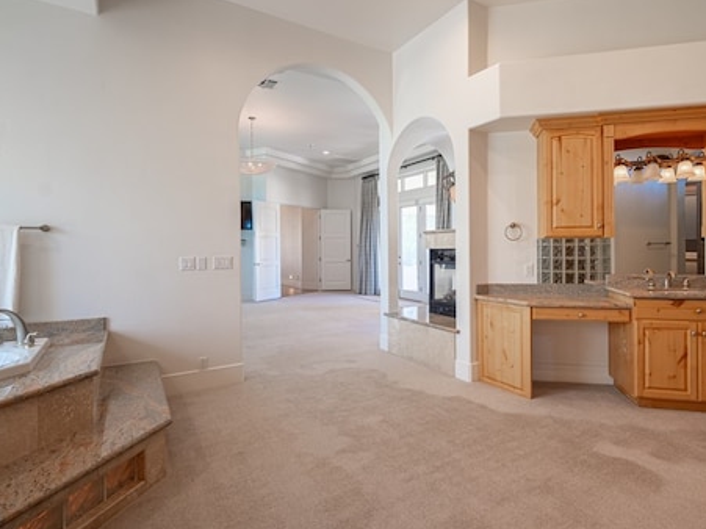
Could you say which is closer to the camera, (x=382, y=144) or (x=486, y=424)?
(x=486, y=424)

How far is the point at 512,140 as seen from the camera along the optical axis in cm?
362

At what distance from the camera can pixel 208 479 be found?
7.20 feet

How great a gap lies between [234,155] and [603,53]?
316cm

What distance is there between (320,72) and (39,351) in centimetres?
346

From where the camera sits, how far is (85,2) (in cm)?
295

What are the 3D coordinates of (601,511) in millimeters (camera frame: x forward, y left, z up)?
(1814, -1138, -1119)

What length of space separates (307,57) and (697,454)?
14.2ft

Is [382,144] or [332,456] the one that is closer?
[332,456]

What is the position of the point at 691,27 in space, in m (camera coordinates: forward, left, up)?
(3.12, -2.80, 1.96)

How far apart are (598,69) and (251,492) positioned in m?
3.74

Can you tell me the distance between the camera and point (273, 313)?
7.55m

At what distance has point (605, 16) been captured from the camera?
3.32 metres

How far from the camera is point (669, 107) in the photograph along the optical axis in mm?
2959

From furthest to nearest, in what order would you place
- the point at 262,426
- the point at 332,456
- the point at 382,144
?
the point at 382,144, the point at 262,426, the point at 332,456

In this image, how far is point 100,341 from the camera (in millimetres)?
3008

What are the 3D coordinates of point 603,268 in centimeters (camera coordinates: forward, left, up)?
(351, -226, -3)

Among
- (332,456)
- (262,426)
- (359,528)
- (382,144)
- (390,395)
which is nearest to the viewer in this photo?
(359,528)

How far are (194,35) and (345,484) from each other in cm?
358

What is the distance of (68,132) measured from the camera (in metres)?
3.06

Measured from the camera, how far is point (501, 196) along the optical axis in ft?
12.1

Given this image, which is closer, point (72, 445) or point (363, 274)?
point (72, 445)

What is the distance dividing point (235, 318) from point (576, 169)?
3.21 meters
